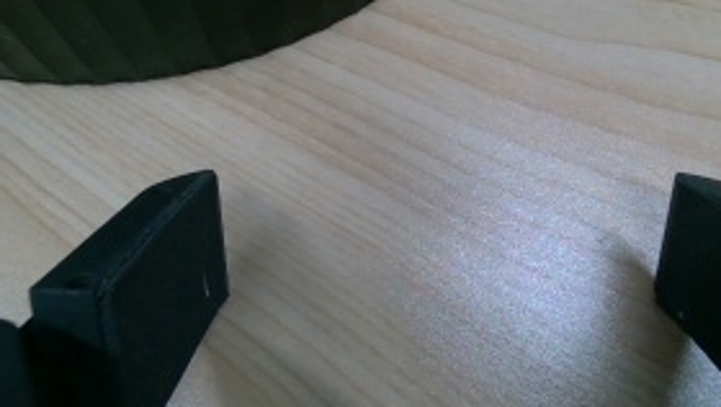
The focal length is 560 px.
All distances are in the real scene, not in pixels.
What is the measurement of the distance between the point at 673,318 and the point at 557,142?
3.9 centimetres

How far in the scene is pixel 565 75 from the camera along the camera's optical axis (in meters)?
0.120

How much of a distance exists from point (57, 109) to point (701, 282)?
0.414 feet

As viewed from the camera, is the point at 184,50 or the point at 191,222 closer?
the point at 191,222

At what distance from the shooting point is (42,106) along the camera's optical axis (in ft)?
0.404

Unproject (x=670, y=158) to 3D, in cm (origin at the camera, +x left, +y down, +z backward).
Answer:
(-6.4, -0.9, -11.0)

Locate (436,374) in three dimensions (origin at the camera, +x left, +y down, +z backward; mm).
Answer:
(-13, 29, -95)

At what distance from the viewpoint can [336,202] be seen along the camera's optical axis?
110 millimetres

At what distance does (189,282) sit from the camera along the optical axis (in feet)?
0.257

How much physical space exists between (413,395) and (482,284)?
0.023 metres

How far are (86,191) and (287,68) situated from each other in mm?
48

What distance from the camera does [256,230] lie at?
10.8 centimetres

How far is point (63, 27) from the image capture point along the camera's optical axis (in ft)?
0.352

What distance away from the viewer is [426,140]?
0.115m

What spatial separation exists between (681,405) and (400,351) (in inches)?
1.85

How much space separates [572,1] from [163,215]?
0.107 m

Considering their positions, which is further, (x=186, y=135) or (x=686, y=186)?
(x=186, y=135)

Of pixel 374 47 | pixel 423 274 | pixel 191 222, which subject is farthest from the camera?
pixel 374 47

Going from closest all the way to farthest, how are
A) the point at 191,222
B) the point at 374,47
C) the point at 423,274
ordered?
the point at 191,222, the point at 423,274, the point at 374,47

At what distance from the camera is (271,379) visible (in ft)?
0.317

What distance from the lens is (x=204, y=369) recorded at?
9.8 centimetres

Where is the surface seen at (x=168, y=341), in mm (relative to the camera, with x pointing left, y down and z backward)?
(24, 17, -74)

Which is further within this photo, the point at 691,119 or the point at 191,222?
the point at 691,119
